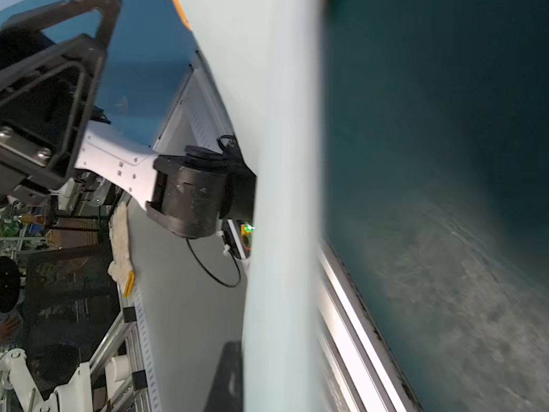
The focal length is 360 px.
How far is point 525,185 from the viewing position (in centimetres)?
27.3

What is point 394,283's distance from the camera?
0.343 m

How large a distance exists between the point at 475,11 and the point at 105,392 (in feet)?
3.254

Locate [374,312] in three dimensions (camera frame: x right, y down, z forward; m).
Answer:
(0.089, 0.088, 0.359)

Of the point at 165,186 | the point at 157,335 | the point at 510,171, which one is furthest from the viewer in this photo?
the point at 157,335

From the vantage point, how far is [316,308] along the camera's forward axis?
69 mm

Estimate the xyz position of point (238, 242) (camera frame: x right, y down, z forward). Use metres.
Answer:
(-0.053, 0.044, 0.506)

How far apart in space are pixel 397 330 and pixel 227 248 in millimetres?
256

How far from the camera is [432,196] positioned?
12.55 inches

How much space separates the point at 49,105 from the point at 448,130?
0.961 ft

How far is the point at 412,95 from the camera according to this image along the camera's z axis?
0.331 metres

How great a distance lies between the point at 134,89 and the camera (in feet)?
2.082

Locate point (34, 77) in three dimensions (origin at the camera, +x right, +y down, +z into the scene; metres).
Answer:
(-0.117, -0.058, 0.157)

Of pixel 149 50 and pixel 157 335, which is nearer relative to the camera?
pixel 149 50

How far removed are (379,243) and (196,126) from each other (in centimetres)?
38.9

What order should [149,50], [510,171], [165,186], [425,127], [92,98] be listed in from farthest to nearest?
1. [149,50]
2. [165,186]
3. [425,127]
4. [510,171]
5. [92,98]

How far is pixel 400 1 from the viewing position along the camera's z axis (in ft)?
1.113

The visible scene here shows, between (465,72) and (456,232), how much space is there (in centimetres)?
11.9

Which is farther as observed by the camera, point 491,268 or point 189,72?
point 189,72

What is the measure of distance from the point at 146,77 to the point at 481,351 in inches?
23.76

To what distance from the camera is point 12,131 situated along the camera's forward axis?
16.6 centimetres

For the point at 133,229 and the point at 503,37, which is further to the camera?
the point at 133,229

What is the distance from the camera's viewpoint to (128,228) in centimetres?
82.9
